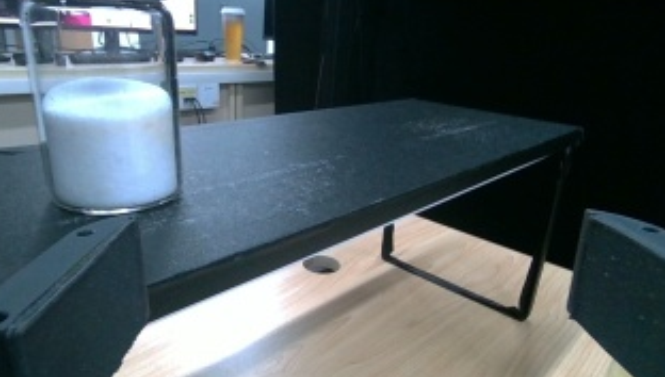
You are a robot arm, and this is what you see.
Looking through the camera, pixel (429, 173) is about 293 mm away.
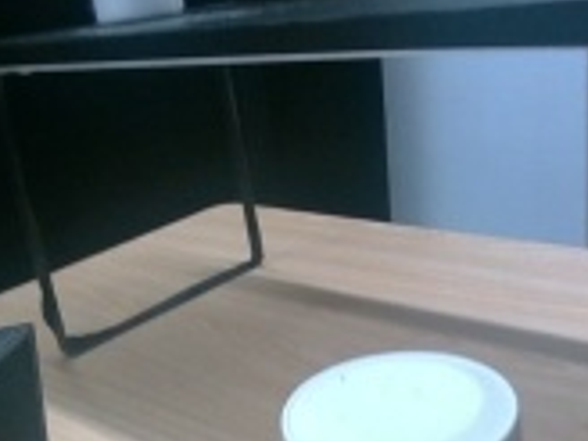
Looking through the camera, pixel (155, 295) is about 789 mm away.
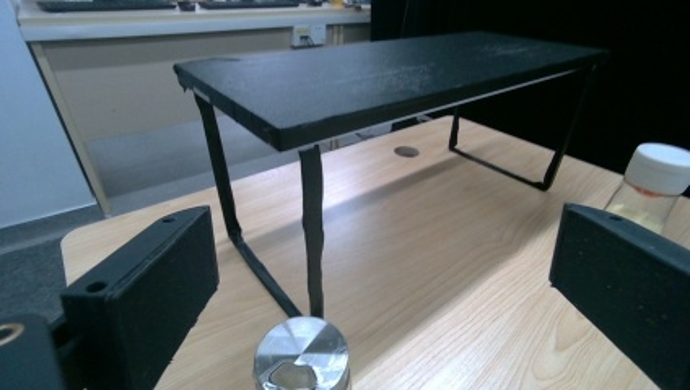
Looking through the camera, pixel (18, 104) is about 1255 mm away.
